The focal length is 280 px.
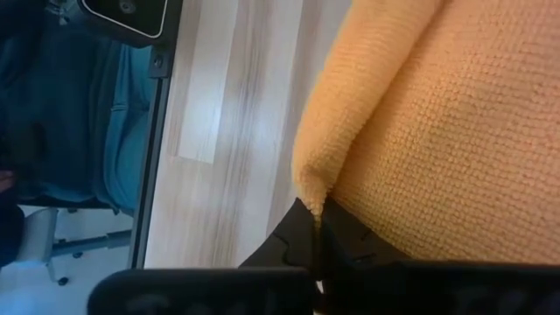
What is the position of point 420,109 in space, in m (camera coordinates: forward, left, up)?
(0.087, -0.043, 0.015)

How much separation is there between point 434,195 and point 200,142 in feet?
0.343

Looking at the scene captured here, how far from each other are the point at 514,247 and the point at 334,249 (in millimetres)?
48

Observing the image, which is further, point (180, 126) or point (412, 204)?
point (180, 126)

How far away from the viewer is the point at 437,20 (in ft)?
0.286

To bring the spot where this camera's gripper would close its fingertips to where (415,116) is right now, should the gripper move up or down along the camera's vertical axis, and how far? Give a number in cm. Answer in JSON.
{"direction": "up", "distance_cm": 3.2}

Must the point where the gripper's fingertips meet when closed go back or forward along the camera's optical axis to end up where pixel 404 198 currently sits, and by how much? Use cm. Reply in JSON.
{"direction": "back", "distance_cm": 2.0}

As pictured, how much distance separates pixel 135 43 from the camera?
6.59 inches

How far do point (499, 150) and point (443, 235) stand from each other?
0.094ft

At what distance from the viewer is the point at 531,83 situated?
0.241 ft

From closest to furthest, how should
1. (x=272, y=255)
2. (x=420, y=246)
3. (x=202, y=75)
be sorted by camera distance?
(x=272, y=255)
(x=420, y=246)
(x=202, y=75)

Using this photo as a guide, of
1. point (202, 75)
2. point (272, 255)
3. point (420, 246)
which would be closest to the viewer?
point (272, 255)

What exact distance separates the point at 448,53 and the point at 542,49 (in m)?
0.021

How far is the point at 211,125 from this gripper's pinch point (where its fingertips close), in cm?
6.3

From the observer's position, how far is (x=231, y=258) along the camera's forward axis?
12.6cm

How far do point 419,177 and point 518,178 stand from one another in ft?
0.078

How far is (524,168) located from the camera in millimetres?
74

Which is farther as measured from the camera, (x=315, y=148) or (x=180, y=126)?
(x=180, y=126)

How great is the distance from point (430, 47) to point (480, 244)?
0.197 feet

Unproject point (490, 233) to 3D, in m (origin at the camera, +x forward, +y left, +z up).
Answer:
(0.077, -0.058, -0.020)

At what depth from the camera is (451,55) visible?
84mm

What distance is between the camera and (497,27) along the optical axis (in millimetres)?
78

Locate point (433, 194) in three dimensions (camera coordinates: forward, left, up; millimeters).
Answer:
(85, -46, -11)

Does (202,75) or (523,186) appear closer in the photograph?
(523,186)

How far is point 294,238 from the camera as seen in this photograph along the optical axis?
0.232ft

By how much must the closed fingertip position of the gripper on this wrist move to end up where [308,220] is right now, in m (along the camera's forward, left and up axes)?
(-0.025, 0.002, 0.001)

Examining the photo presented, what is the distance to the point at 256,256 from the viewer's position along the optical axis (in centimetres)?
6.2
